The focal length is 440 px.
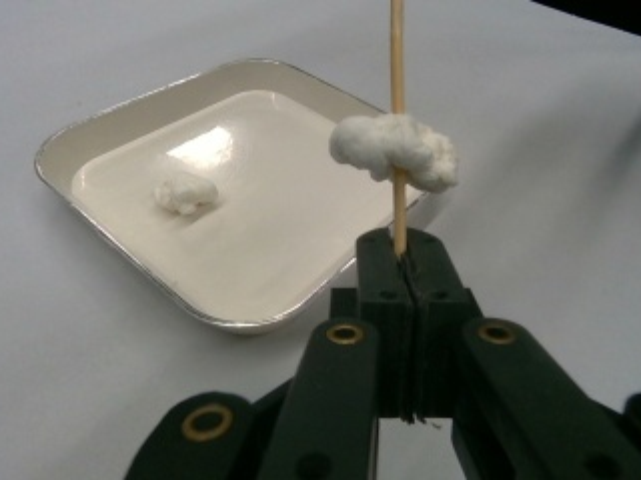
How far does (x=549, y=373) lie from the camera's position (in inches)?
2.33

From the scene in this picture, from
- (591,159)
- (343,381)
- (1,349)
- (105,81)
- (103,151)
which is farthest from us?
(105,81)

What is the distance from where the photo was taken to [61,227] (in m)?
0.197

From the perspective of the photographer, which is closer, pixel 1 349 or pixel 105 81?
pixel 1 349

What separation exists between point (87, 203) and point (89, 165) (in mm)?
27

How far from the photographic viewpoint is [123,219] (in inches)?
7.85

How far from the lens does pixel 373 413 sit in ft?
0.180

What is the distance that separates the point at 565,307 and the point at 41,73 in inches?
12.78

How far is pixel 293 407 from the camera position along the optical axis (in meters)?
0.056

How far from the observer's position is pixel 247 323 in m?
0.149

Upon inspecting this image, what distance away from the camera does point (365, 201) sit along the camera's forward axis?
0.707 ft

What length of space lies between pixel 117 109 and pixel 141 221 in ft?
0.220

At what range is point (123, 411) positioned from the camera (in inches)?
5.72

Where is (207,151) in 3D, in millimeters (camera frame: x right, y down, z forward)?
(-59, -47, 234)

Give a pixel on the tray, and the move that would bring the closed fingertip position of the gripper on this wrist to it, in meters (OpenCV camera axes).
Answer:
(55, 167), offset (-0.138, -0.041, 0.092)

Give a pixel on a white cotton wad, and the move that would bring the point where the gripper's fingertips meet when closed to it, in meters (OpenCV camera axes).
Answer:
[393, 151], offset (-0.002, -0.027, -0.019)

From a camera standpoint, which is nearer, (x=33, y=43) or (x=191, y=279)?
(x=191, y=279)

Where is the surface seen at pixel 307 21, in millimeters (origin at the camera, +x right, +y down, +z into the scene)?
(-10, -183, 363)

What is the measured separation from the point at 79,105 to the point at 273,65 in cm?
11.4

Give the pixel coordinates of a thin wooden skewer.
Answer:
(397, 61)
